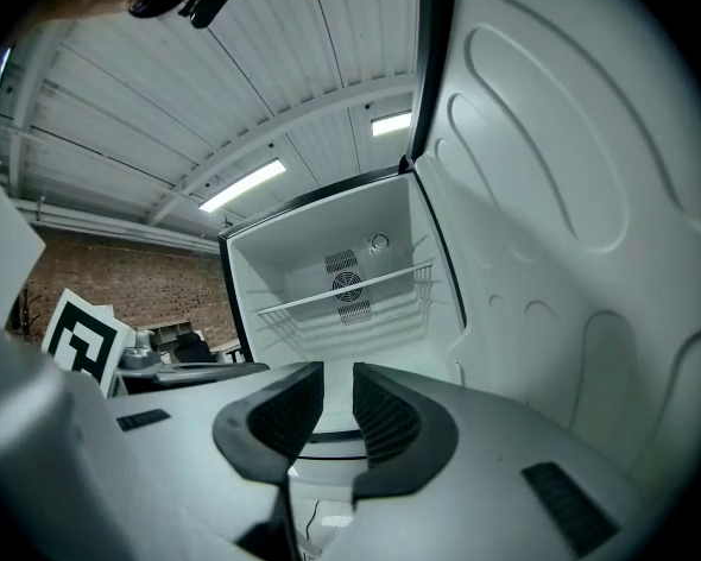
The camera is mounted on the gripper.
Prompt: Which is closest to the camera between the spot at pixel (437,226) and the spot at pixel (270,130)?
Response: I'd say the spot at pixel (437,226).

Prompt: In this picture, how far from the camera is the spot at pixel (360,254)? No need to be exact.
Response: The depth is 488 millimetres.

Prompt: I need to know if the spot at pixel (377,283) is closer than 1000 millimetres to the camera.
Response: Yep.

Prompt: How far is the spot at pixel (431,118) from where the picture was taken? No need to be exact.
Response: I'd say 143 millimetres.

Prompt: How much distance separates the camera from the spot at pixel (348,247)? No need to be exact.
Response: I'd estimate 491 millimetres.

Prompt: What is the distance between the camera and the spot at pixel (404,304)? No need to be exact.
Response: 472 millimetres.

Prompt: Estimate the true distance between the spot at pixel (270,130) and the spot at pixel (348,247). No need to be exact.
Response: My estimate is 1705 millimetres.

